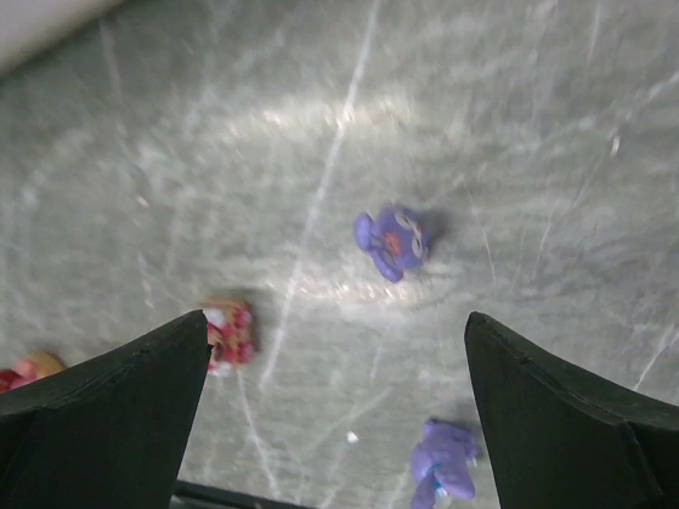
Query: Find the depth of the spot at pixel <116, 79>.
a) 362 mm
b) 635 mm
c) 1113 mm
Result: a) 362 mm
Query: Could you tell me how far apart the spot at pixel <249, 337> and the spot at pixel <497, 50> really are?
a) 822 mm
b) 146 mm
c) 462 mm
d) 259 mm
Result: d) 259 mm
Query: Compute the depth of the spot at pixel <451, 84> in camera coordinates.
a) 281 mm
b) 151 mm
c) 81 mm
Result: a) 281 mm
